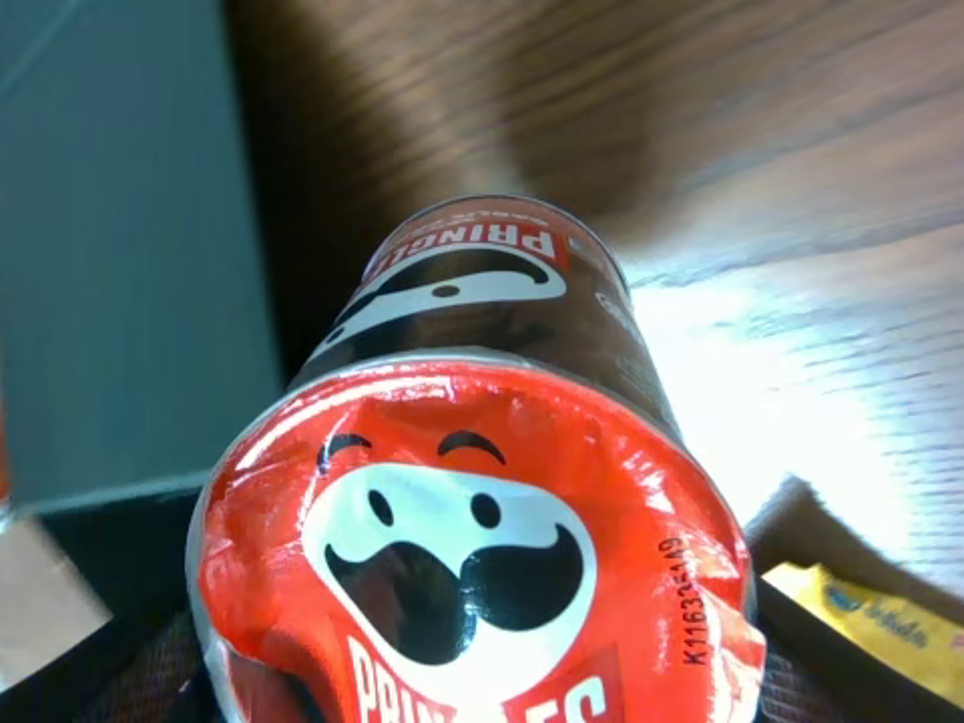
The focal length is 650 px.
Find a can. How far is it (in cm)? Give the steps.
Pixel: (468, 561)
Edge pixels: (223, 459), (691, 459)
Apparent span = 691 - 223 = 468 px
Actual span ≈ 5.2 cm
Distance from the camera = focal length * actual span / apparent span = 650 * 5.2 / 468 = 7.2 cm
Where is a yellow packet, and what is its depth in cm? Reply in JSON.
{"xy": [936, 653], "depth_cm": 19.7}
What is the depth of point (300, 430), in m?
0.073
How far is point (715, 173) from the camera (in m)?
0.171
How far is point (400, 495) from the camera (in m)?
0.072
